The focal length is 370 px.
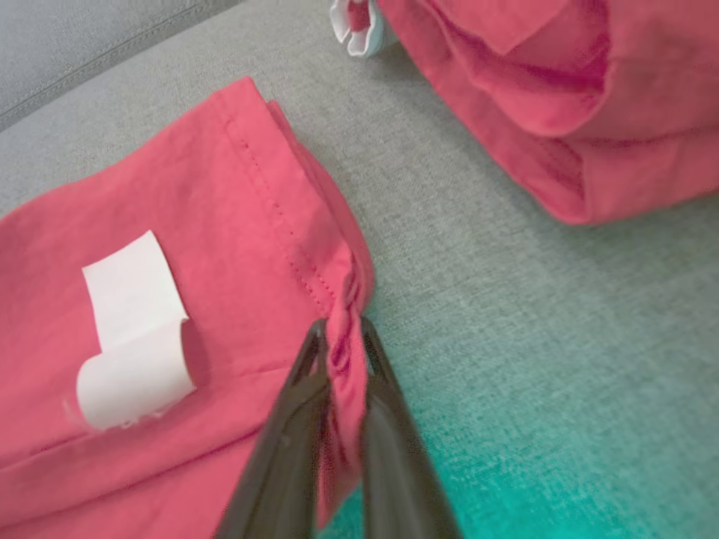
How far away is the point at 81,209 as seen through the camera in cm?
11.4

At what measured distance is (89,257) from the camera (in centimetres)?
11.0

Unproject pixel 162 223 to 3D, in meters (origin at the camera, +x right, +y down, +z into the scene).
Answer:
(-0.061, -0.014, 0.113)

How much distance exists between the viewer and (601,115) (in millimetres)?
78

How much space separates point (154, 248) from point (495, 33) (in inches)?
4.23

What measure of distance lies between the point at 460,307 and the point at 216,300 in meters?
0.068

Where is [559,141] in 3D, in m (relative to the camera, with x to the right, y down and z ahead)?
(0.048, -0.030, 0.093)

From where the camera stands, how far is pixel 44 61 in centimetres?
34.9

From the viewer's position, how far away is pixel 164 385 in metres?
0.084

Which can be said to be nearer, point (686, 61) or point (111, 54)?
point (686, 61)

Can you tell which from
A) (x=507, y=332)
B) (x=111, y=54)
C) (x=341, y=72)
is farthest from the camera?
(x=111, y=54)

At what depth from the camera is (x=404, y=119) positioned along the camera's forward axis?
0.469 feet

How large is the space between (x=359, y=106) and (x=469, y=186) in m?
0.059

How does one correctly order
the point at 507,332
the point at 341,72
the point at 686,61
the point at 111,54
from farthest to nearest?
the point at 111,54
the point at 341,72
the point at 507,332
the point at 686,61

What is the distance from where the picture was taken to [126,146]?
16.8 cm

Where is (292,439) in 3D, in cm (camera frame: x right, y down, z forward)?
(-1.2, 3.1, 6.4)

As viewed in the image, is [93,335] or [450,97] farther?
[450,97]

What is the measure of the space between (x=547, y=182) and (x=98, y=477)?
0.452ft

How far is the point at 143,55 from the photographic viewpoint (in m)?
0.238

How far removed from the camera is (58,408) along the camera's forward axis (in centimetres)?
8.8

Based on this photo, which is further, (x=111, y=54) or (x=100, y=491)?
(x=111, y=54)

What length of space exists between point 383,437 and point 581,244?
0.081 m

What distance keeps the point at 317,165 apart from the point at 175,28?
0.347 meters
